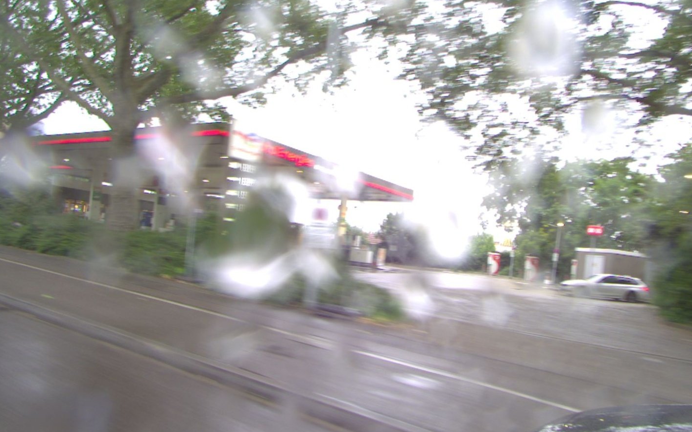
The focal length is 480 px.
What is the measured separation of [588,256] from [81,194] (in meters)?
43.3

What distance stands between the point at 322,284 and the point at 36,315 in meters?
5.48

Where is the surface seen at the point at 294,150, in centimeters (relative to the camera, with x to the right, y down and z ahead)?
(-250, -306, 2450)

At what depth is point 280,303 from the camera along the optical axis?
10300 mm

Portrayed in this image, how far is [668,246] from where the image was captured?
1950 cm

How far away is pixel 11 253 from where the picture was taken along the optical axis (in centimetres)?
1554

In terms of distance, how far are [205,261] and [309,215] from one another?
533 centimetres

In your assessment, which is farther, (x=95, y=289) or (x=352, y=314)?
(x=95, y=289)

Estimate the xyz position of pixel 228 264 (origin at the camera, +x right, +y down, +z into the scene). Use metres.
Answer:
(-3.10, 1.25, 13.03)

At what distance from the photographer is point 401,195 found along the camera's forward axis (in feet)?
108

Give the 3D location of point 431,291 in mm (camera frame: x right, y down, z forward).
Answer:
(3543, 3033, 19713)

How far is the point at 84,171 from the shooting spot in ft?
135

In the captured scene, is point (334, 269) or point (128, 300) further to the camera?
point (334, 269)

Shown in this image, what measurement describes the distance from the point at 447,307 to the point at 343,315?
629 centimetres

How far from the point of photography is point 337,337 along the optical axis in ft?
24.9

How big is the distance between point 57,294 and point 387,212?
40.6m

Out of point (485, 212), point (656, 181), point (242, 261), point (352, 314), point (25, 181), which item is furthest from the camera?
point (485, 212)

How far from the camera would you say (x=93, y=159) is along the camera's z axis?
32.8 meters

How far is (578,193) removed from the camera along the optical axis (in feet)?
133

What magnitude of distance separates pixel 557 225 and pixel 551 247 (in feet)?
6.75

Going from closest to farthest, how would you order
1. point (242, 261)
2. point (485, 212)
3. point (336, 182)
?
point (242, 261) → point (336, 182) → point (485, 212)

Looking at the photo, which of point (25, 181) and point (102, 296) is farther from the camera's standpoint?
point (25, 181)

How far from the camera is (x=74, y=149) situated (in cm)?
2843
